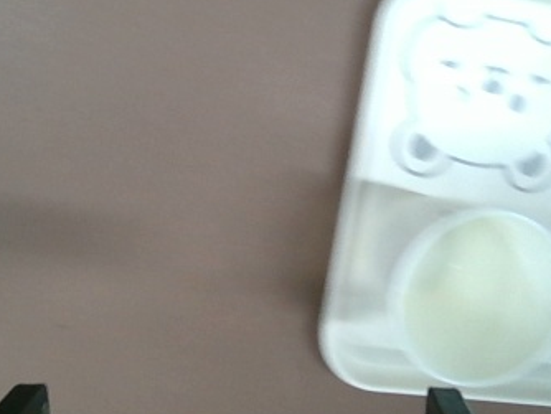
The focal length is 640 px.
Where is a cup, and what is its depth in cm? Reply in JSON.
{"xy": [484, 297], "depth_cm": 33.4}
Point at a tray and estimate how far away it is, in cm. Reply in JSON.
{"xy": [380, 132], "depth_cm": 32.3}
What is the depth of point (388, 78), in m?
0.32
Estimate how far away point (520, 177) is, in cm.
34.2
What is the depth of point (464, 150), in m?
0.33
